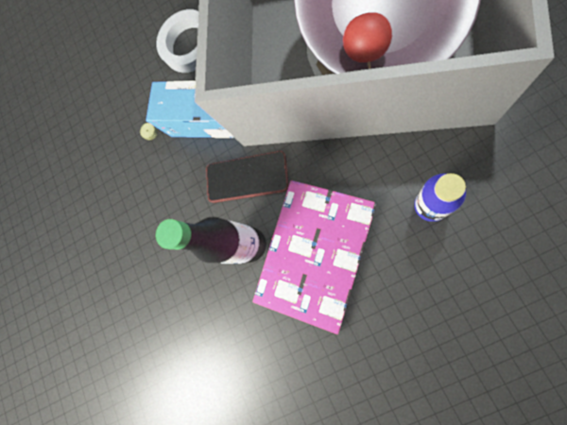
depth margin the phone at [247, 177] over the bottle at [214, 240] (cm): 17.6
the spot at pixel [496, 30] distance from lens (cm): 43.9
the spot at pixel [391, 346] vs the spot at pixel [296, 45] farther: spot at pixel [296, 45]
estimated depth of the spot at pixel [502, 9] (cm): 41.8
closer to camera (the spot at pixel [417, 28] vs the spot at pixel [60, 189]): spot at pixel [417, 28]
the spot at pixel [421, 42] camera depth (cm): 44.5
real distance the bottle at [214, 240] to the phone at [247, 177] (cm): 20.0
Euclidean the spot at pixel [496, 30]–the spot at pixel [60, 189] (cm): 80.3
